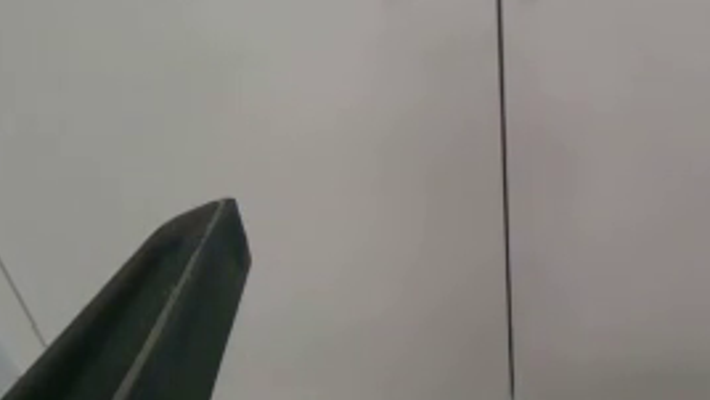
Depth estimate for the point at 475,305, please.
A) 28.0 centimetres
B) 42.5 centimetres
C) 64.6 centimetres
C)
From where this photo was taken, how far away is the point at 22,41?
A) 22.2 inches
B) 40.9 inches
A)
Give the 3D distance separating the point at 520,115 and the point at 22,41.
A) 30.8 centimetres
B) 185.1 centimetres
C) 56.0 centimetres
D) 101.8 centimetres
A)
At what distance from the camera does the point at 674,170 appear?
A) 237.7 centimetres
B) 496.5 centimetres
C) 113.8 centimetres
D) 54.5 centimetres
D)
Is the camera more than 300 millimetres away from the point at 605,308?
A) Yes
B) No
A)
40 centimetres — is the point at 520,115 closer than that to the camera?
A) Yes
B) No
B)
